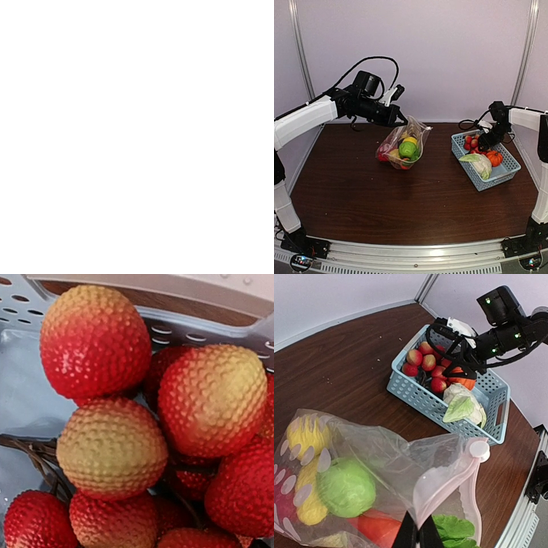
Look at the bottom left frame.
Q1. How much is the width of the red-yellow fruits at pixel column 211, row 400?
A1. ~0.032 m

